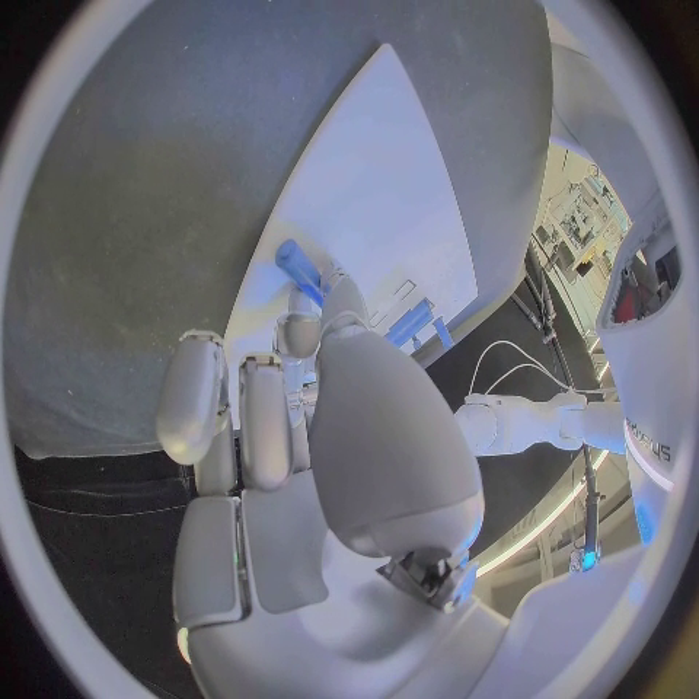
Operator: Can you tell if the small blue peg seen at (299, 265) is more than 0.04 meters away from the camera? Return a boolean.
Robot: true
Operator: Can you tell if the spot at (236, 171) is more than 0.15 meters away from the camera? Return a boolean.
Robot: false
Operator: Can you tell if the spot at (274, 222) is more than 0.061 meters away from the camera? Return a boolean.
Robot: true
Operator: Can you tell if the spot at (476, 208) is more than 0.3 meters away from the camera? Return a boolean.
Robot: false
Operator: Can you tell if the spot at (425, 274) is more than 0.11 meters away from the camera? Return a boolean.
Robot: true
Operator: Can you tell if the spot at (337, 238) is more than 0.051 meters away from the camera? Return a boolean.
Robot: true
